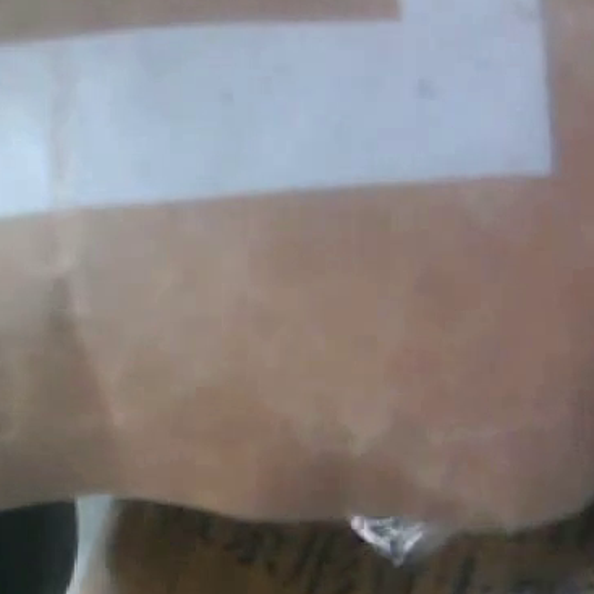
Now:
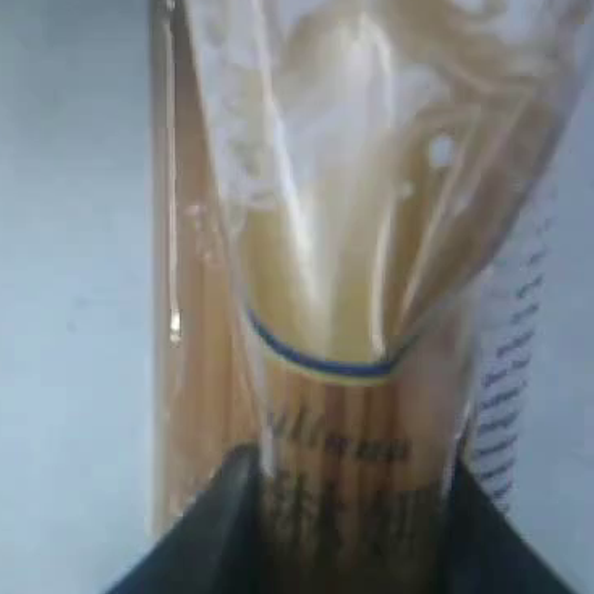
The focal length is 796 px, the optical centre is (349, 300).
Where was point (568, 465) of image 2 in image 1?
out of view
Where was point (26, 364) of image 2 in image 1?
out of view
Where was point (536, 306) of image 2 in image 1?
out of view
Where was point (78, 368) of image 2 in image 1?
out of view
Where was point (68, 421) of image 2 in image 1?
out of view
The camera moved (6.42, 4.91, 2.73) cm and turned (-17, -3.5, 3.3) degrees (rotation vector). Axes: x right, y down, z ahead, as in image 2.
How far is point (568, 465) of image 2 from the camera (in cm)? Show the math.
In image 1: out of view, so can't triangulate
Depth by eye ≈ 14.9 cm
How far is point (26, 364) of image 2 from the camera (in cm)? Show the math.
In image 1: out of view, so can't triangulate
Depth by eye ≈ 14.1 cm
